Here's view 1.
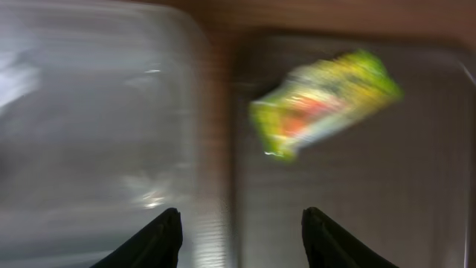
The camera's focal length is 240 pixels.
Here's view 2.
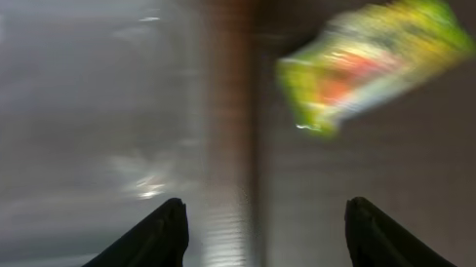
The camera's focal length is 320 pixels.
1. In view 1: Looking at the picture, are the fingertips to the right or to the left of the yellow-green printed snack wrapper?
left
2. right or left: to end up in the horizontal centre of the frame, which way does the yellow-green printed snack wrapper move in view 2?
left
